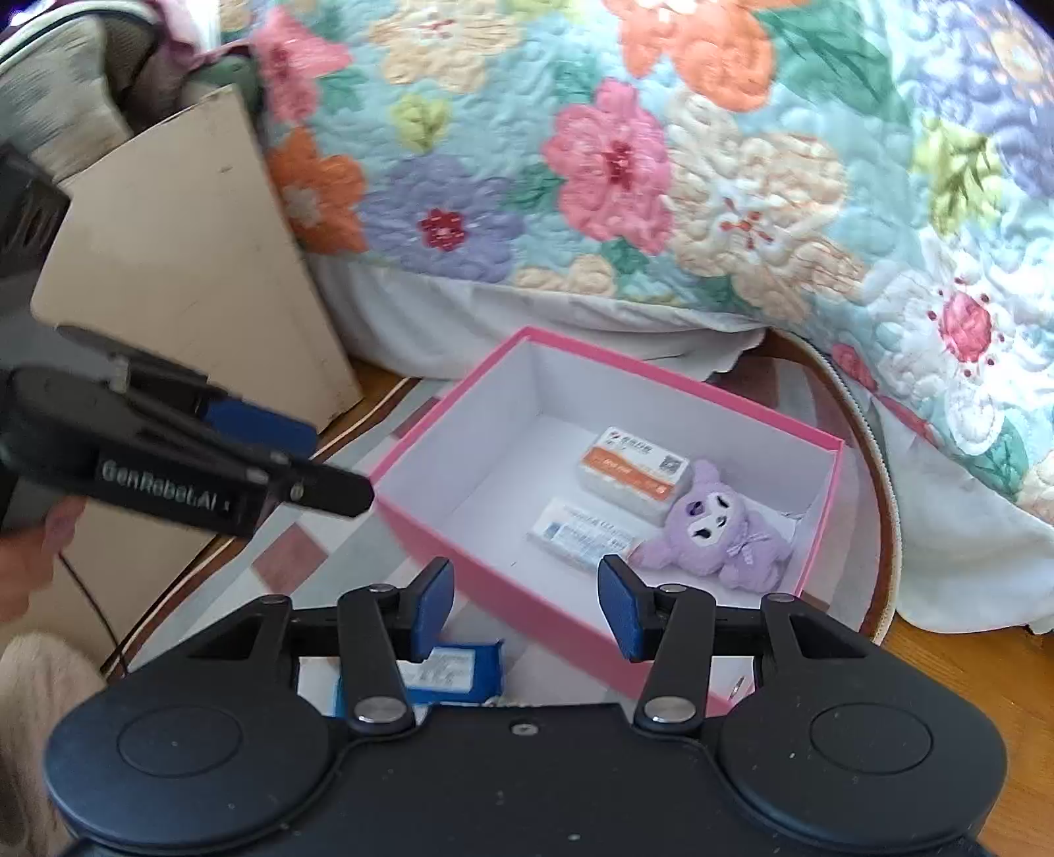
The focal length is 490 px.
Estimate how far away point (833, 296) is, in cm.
24.3
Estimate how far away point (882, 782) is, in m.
0.035
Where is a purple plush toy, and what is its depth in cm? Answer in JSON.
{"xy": [715, 527], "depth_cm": 34.7}
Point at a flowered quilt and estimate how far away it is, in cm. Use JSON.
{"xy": [659, 165], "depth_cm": 29.4}
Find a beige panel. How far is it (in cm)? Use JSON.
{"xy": [191, 244], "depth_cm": 32.4}
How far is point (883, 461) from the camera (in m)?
0.285
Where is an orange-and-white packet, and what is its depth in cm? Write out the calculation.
Position in the image: (636, 470)
Endpoints: (588, 449), (678, 495)
Apparent size = √((678 − 588)² + (495 − 449)²) = 101 px
Physical size ≈ 8.6 cm
Depth = focal length × physical size / apparent size = 490 × 8.6 / 101 = 41.7 cm
